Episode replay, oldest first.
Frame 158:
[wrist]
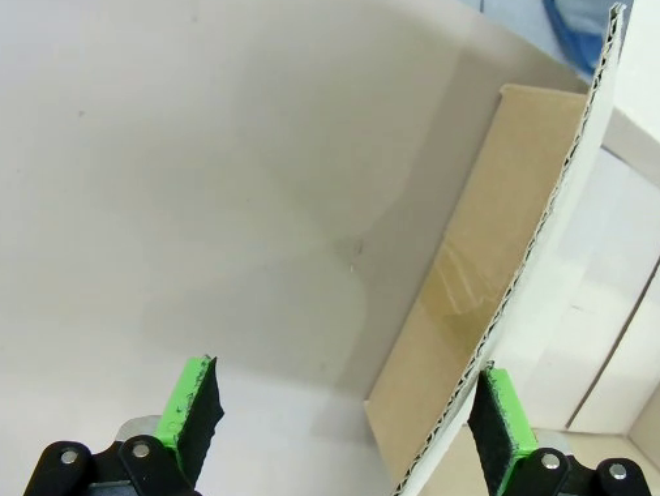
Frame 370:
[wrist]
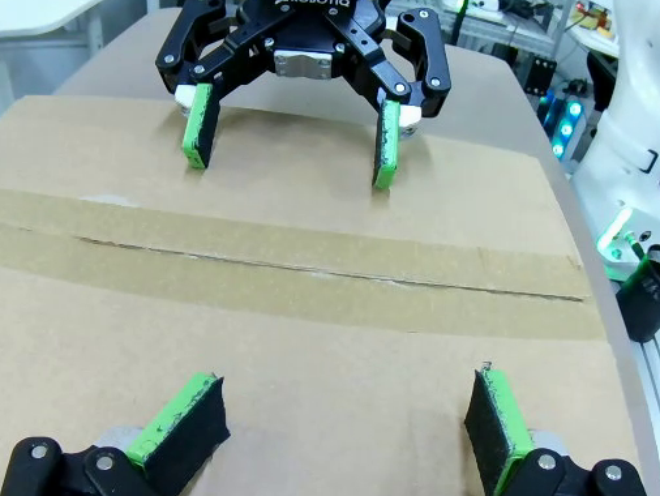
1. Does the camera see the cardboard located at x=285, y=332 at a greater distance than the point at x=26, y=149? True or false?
false
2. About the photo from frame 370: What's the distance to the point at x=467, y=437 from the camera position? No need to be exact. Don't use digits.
one hundred forty-four millimetres
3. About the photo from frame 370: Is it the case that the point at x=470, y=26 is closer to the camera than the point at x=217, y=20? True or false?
false
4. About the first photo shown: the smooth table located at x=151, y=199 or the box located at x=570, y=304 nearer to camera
the smooth table
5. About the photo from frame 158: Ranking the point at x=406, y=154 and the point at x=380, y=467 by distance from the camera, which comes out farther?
the point at x=380, y=467
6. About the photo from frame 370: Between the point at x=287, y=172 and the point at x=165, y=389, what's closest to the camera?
the point at x=165, y=389
